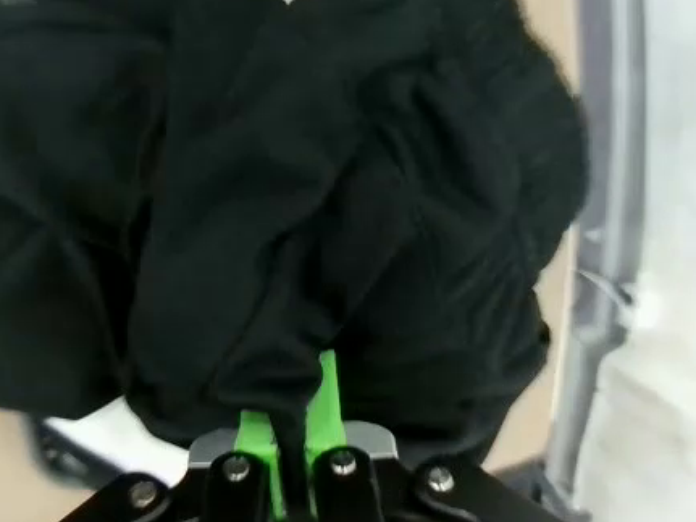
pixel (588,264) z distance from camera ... 65.6 inches
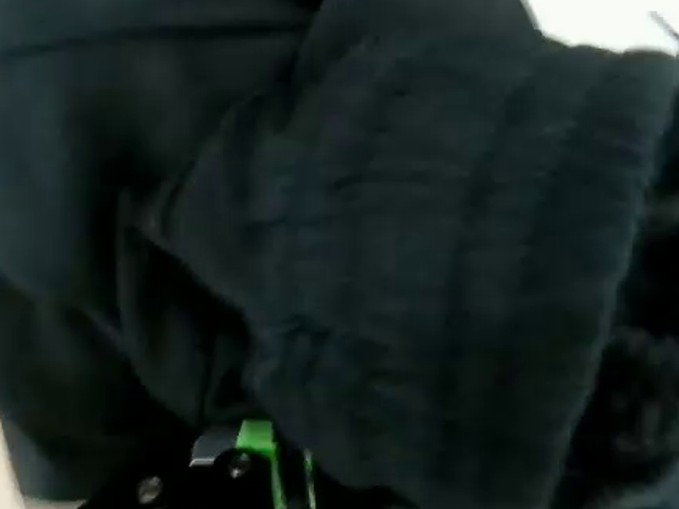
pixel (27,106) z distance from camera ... 5.7 inches
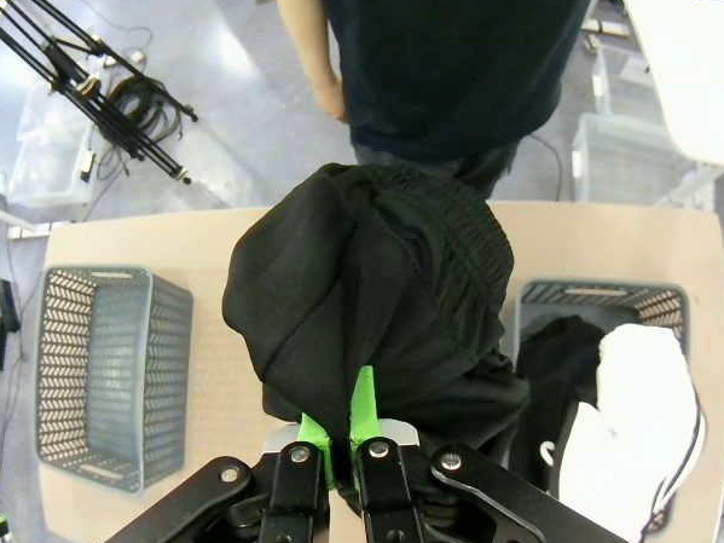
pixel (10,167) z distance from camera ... 71.9 inches
